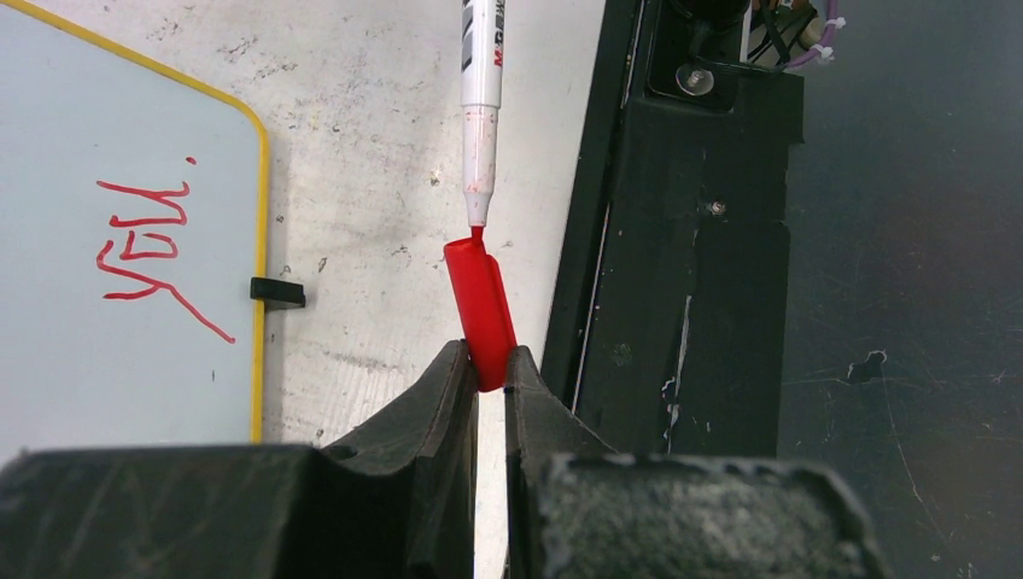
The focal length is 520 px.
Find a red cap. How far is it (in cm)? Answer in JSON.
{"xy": [480, 300], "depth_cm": 13.8}
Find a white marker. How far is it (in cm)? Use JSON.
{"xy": [478, 99], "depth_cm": 12.4}
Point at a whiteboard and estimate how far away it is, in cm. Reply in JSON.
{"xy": [133, 147], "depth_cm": 27.3}
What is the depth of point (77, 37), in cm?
26.1
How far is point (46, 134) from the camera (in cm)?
24.3
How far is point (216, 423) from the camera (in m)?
0.279
